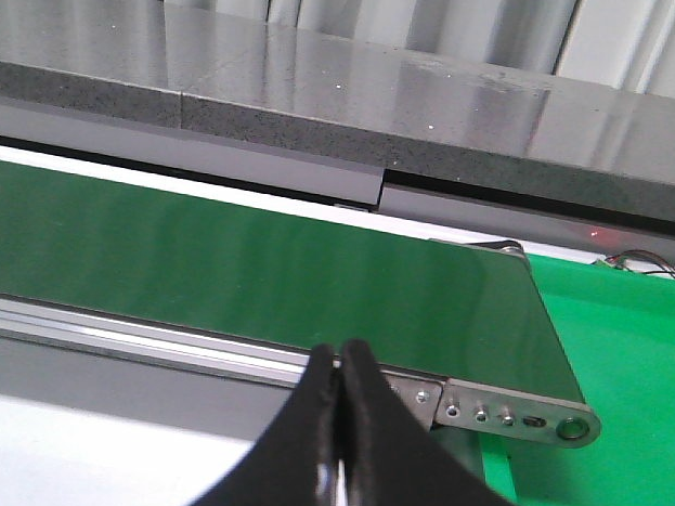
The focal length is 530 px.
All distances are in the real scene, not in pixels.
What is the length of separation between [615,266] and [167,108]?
1.622 feet

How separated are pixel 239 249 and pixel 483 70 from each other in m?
0.801

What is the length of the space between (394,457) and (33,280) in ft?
0.921

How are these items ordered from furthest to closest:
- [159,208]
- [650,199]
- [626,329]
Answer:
1. [650,199]
2. [626,329]
3. [159,208]

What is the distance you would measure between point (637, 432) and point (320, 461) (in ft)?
1.211

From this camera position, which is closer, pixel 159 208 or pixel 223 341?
pixel 223 341

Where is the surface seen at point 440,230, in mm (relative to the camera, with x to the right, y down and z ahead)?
(115, -26, 597)

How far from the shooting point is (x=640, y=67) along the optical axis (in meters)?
1.088

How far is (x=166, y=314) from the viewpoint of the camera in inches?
11.26

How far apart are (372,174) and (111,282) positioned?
0.345 meters

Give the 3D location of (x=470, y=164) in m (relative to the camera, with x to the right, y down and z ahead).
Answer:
(0.139, -0.093, 0.557)

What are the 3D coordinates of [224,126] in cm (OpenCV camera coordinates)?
(-11.9, -13.4, 56.0)

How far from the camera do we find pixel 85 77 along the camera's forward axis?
1.794ft

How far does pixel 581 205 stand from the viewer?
590 mm

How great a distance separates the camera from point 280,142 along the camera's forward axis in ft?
1.853

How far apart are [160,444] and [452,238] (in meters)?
0.377

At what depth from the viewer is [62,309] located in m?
0.281

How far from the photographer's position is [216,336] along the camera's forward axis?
281 millimetres

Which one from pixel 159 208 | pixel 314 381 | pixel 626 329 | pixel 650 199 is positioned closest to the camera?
pixel 314 381

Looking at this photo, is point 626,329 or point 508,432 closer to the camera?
point 508,432

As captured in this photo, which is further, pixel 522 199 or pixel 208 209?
pixel 522 199

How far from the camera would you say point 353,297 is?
32.9cm

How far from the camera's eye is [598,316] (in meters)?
0.485
